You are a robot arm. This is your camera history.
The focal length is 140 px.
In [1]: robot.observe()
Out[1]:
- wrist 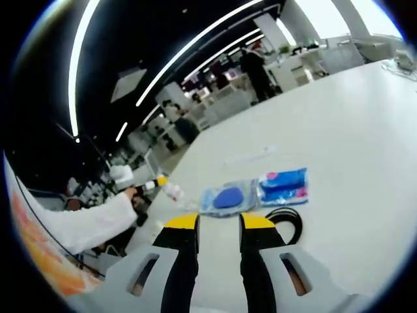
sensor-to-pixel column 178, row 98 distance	15 feet
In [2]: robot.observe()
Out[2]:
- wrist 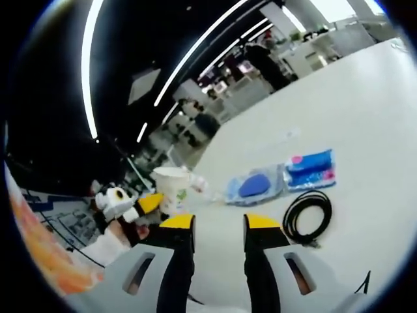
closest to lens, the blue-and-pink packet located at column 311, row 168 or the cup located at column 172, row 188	the cup
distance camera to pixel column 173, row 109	16 feet
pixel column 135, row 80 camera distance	8 feet
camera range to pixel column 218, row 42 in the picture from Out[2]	13 feet
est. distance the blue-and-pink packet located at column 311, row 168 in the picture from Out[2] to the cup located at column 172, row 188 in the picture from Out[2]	1 foot
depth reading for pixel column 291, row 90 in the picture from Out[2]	2 feet
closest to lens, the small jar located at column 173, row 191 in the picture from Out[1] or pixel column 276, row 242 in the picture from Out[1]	pixel column 276, row 242 in the picture from Out[1]
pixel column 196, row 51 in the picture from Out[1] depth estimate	14 feet
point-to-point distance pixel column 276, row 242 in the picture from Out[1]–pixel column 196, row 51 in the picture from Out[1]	19 feet
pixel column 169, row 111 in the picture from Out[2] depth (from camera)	16 feet
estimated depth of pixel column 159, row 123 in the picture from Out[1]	15 feet
